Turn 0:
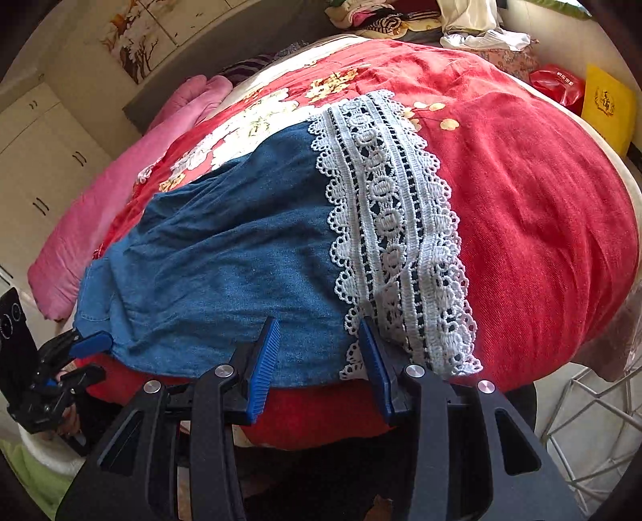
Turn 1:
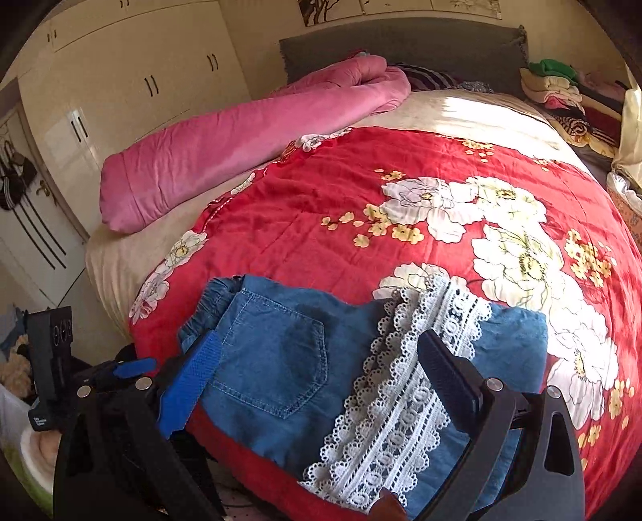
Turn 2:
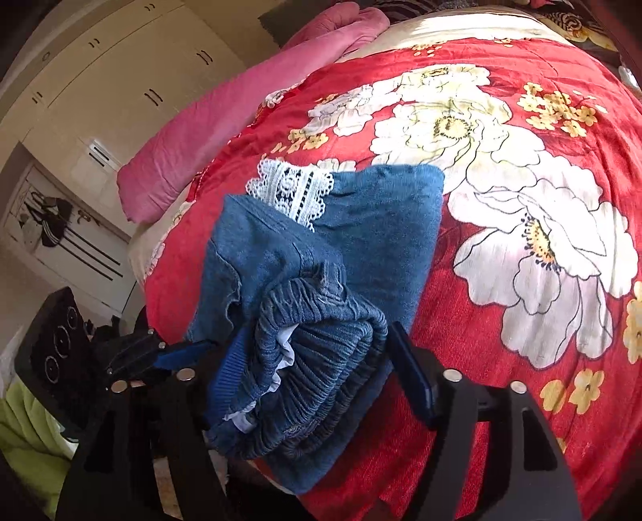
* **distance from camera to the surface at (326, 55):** 0.640 m
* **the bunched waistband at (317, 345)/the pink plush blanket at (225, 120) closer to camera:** The bunched waistband
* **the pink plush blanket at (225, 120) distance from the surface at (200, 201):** 0.365 m
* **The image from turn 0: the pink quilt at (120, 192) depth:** 0.617 m
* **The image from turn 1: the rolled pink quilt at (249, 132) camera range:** 0.598 m
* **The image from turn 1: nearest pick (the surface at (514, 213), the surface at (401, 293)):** The surface at (401, 293)
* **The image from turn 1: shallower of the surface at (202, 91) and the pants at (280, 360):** The pants at (280, 360)
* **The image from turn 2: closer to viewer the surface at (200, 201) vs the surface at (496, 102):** The surface at (496, 102)
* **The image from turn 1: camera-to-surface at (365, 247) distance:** 0.313 m
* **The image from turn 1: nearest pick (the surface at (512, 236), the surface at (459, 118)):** The surface at (512, 236)
